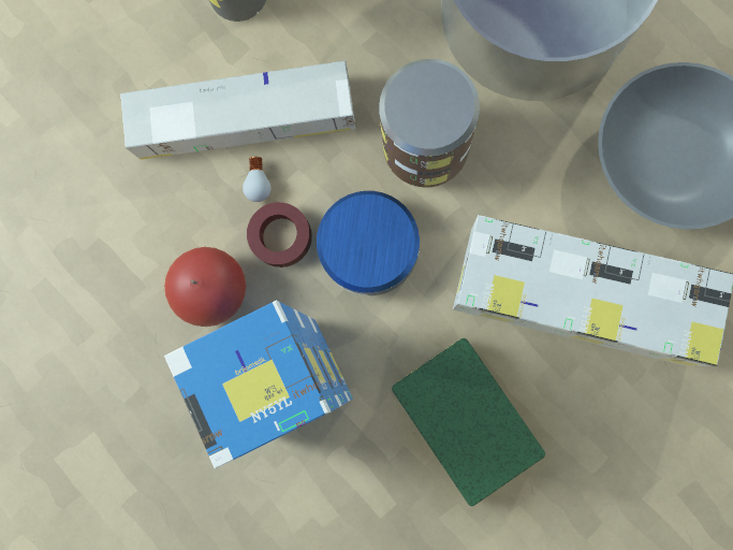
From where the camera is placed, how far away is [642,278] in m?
0.59

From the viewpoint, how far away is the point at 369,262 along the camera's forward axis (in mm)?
634

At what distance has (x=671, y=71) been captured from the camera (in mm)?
644

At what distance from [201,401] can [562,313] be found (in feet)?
0.92

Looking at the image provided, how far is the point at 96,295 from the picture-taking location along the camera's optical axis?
67.8 centimetres

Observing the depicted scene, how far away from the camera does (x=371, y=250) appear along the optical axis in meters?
0.64

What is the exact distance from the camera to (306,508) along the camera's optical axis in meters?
0.65

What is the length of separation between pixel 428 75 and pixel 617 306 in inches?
8.80

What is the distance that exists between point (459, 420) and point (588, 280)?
14.8cm

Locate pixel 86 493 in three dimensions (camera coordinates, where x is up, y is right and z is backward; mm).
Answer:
(-184, -236, -659)

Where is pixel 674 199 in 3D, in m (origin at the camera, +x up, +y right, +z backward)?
(0.064, 0.260, -0.657)

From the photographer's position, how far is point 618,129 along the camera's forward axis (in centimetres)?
65.8

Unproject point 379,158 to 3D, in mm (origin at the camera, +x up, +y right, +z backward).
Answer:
(102, 11, -679)

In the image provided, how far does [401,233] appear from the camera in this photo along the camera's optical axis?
635 mm

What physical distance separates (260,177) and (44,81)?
0.23 metres

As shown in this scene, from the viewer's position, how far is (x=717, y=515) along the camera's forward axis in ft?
2.07

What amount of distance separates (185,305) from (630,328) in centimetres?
34.4

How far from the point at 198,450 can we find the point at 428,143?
32.1 cm
